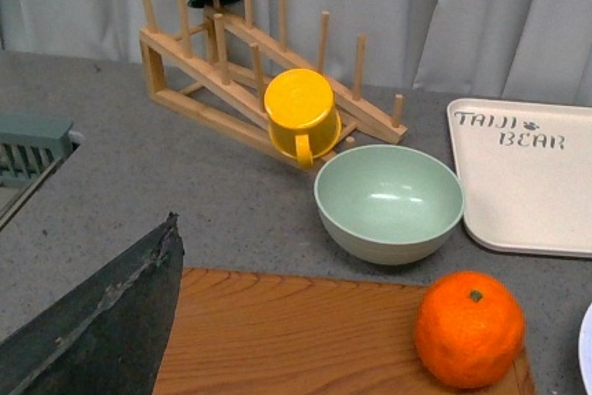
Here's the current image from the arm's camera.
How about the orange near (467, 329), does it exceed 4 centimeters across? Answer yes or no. yes
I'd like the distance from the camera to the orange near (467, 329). Somewhere near 14.1 inches.
